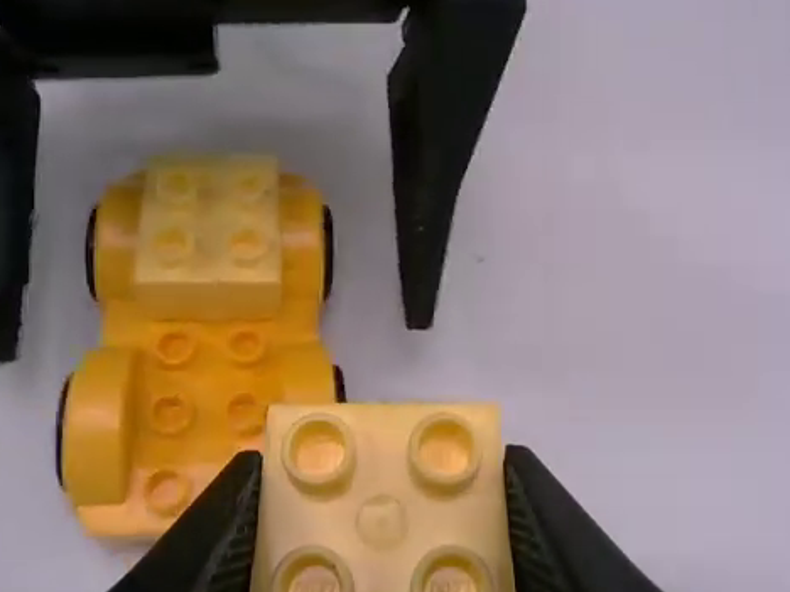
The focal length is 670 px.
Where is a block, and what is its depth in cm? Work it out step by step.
Pixel: (382, 543)
Endpoints: (260, 522), (505, 522)
Apparent size = 505 − 260 = 245 px
Real size ≈ 3.1 cm
Distance from the camera = focal length × real size / apparent size = 670 × 3.1 / 245 = 8.5 cm
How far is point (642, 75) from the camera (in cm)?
27.5
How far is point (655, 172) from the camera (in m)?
0.244
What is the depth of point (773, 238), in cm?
23.5
